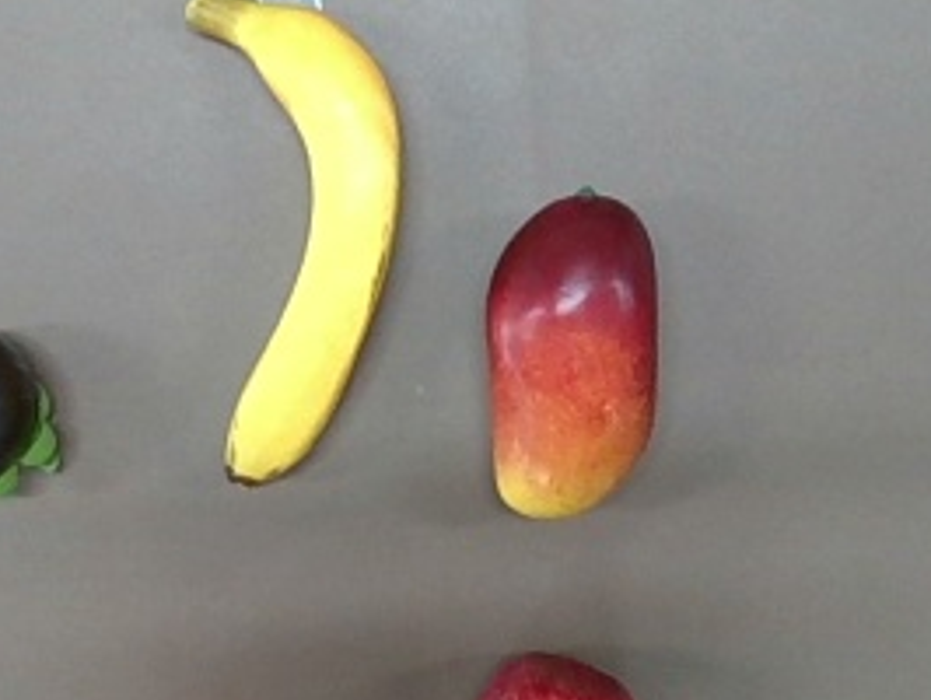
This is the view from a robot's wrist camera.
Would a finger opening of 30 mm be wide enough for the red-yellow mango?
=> No.
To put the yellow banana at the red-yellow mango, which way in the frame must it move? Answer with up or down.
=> Down.
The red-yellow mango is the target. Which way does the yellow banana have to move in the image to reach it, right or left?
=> Right.
